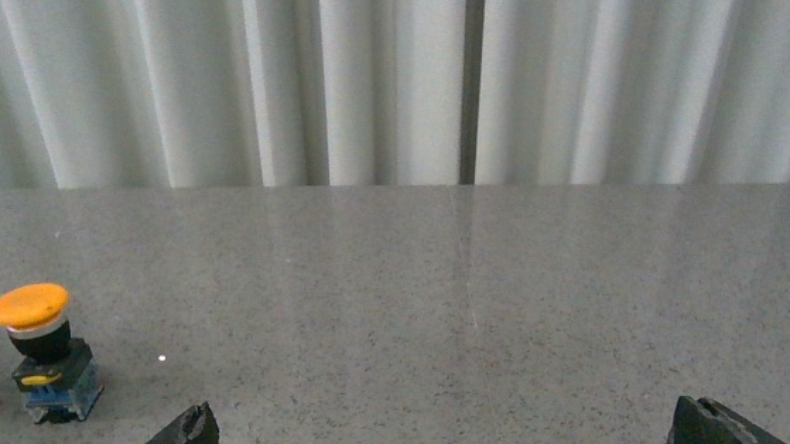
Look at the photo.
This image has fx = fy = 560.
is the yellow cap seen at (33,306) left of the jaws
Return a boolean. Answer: True
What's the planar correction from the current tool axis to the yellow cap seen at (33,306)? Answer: 19.6 cm left; 8.8 cm down
